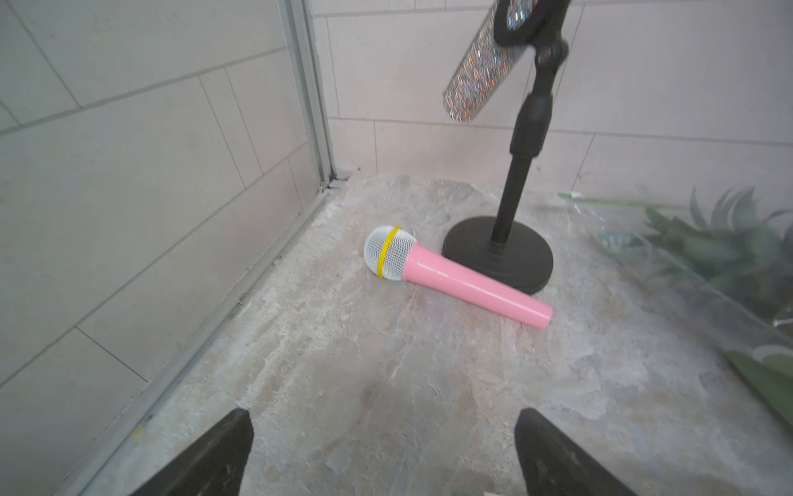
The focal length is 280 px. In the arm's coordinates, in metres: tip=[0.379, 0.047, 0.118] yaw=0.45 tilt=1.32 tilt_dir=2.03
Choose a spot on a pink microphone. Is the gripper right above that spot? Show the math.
Pink microphone: at (464, 284)
Going straight down, the gripper lands at: (394, 493)
Gap right in the picture: about 0.066 m
Gap up in the picture: about 0.135 m
Picture right, in the arm's axes = (cos(yaw), sin(yaw)) = (cos(0.45), sin(0.45)) = (0.900, 0.435)
Picture up, in the arm's axes = (-sin(yaw), cos(yaw)) = (-0.435, 0.900)
Move = gap right * picture right + gap up * picture up = 0.066 * (0.900, 0.435) + 0.135 * (-0.435, 0.900) = (0.001, 0.150) m
Goal = tip + move = (0.379, 0.047) + (0.001, 0.150) = (0.380, 0.197) m
Length of the move = sqrt(0.001^2 + 0.150^2) = 0.150 m
Lined up (within 0.02 m)? 0.150 >= 0.02, so no
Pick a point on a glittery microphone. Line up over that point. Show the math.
Glittery microphone: at (485, 72)
Going straight down, the gripper lands at: (394, 493)
Gap right in the picture: about 0.085 m
Gap up in the picture: about 0.227 m
Picture right, in the arm's axes = (cos(yaw), sin(yaw)) = (cos(0.45), sin(0.45)) = (0.900, 0.435)
Picture up, in the arm's axes = (-sin(yaw), cos(yaw)) = (-0.435, 0.900)
Move = gap right * picture right + gap up * picture up = 0.085 * (0.900, 0.435) + 0.227 * (-0.435, 0.900) = (-0.022, 0.241) m
Goal = tip + move = (0.379, 0.047) + (-0.022, 0.241) = (0.357, 0.288) m
Length of the move = sqrt((-0.022)^2 + 0.241^2) = 0.242 m
Lined up before the move (within 0.02 m)? 0.242 >= 0.02, so no
